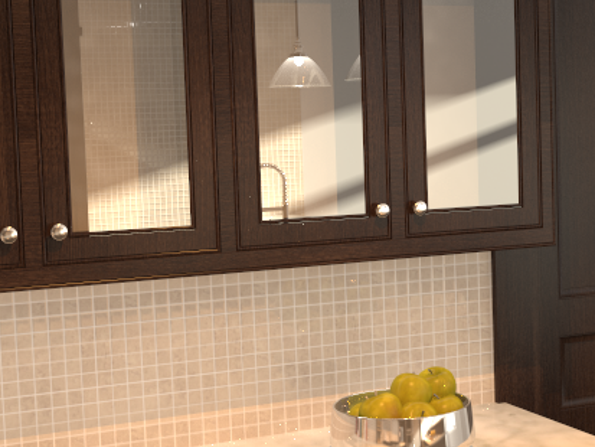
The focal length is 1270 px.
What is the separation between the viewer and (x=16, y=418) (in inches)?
111

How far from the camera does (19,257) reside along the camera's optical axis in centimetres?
251

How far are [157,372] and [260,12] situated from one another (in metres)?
0.85

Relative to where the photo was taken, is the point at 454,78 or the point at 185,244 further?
the point at 454,78

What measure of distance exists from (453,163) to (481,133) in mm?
100

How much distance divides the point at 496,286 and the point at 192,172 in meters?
0.97

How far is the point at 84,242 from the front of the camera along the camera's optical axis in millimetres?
2545

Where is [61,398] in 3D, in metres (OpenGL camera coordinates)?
(-0.51, -0.38, -2.85)

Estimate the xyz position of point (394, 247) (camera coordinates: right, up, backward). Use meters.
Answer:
(0.21, -0.05, -2.78)

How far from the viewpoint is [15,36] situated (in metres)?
2.47

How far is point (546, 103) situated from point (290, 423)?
38.1 inches

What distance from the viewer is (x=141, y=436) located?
2.92m

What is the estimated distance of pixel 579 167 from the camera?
3.41m

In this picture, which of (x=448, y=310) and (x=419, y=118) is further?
(x=448, y=310)

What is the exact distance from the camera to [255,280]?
118 inches

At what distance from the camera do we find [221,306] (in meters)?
2.97

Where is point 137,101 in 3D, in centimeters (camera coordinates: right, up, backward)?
(-31, 24, -257)

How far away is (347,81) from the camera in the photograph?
272 centimetres

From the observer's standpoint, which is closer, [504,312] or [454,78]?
[454,78]

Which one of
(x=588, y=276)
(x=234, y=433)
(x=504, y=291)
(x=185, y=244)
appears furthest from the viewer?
(x=588, y=276)

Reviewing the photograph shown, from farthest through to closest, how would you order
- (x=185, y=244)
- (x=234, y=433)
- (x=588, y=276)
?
(x=588, y=276) > (x=234, y=433) > (x=185, y=244)

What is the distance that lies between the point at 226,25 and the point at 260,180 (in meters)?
0.33

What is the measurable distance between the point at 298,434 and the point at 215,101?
86cm
